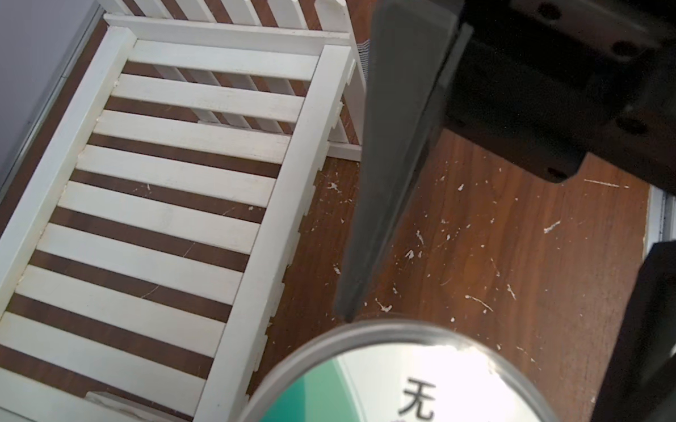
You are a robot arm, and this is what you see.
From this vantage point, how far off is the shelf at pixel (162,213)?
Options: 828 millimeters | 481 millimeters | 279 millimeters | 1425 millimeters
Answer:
279 millimeters
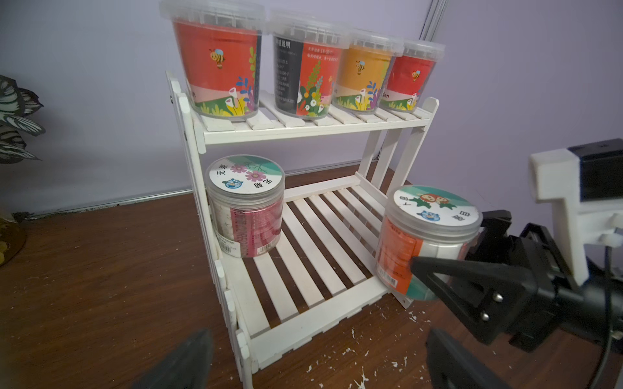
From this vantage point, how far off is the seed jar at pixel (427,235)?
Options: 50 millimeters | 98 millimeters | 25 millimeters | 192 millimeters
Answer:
192 millimeters
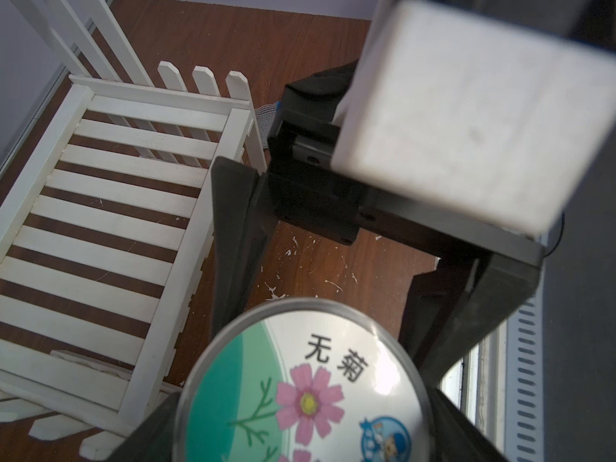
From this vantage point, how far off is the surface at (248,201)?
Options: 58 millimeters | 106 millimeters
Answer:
106 millimeters
